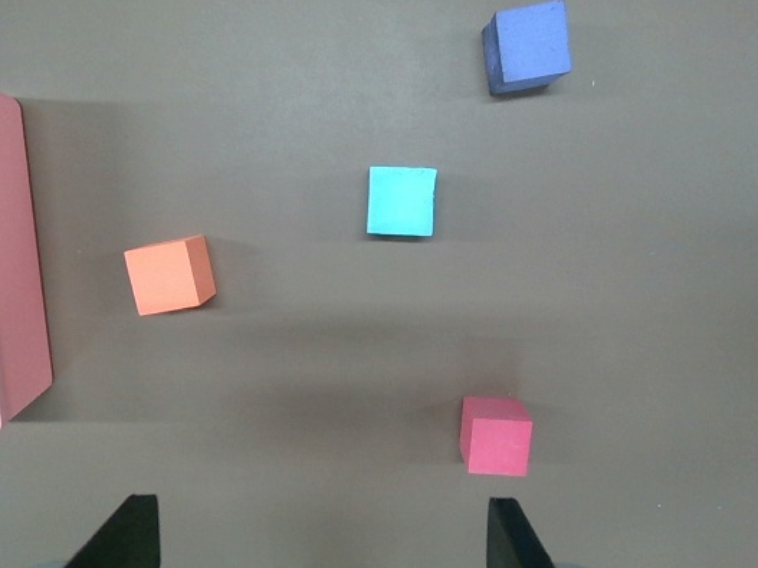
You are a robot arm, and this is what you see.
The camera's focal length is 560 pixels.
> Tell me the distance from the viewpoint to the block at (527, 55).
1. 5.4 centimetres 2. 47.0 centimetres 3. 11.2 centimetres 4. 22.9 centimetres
2
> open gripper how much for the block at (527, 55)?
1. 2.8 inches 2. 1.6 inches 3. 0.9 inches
1
